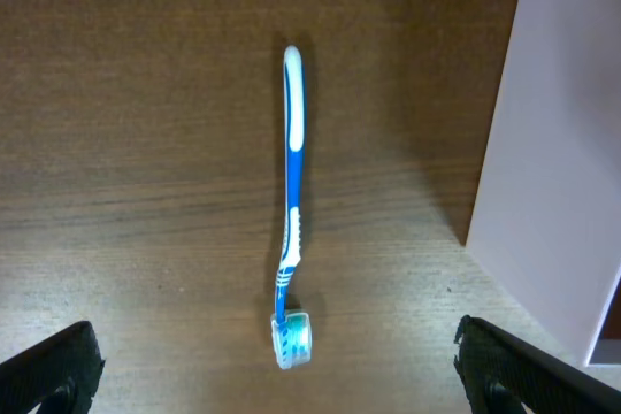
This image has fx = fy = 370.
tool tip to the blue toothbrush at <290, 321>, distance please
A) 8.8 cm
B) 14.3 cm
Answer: B) 14.3 cm
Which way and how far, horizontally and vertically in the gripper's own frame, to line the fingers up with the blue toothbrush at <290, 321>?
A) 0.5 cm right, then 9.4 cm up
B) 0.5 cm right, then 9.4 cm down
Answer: B) 0.5 cm right, then 9.4 cm down
